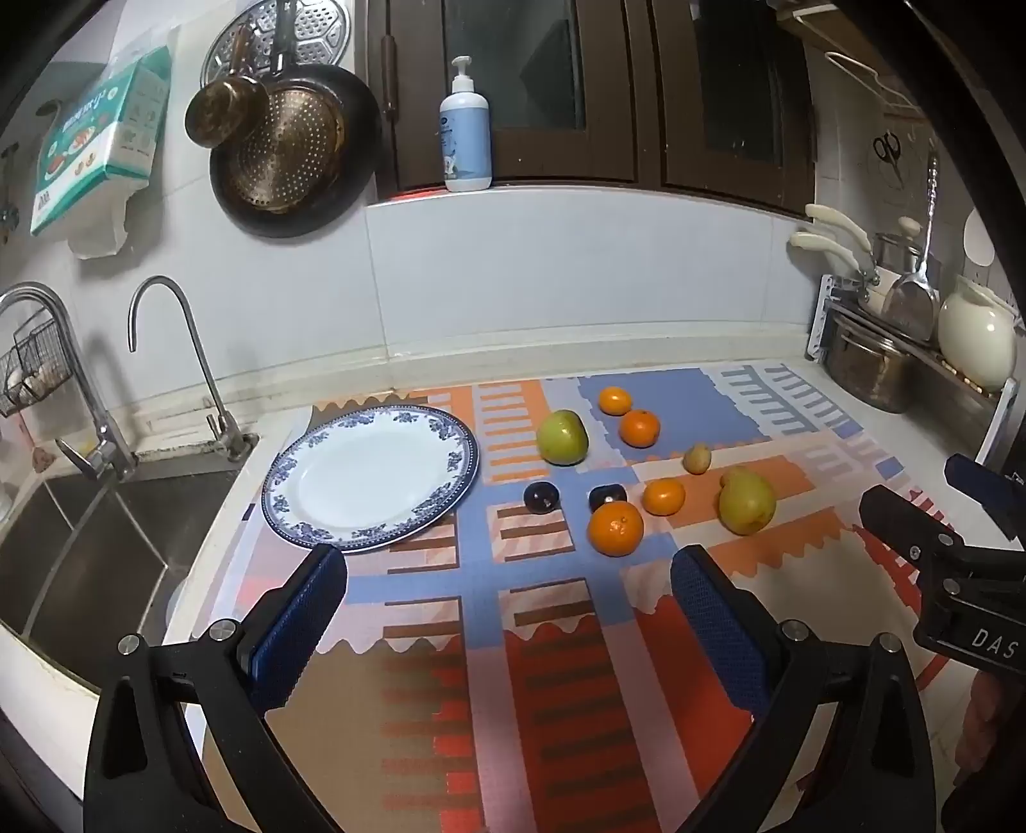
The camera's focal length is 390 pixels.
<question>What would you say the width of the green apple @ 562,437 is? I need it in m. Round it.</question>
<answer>0.05 m.</answer>
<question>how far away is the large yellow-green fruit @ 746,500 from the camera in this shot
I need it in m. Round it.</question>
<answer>0.26 m.</answer>
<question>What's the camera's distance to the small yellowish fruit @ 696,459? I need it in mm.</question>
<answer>330 mm.</answer>
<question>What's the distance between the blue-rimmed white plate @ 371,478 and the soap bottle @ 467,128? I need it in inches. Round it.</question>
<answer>16 in.</answer>
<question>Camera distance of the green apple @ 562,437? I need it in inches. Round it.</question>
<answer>13 in.</answer>
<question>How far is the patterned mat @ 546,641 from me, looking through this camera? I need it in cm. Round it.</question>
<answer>22 cm.</answer>
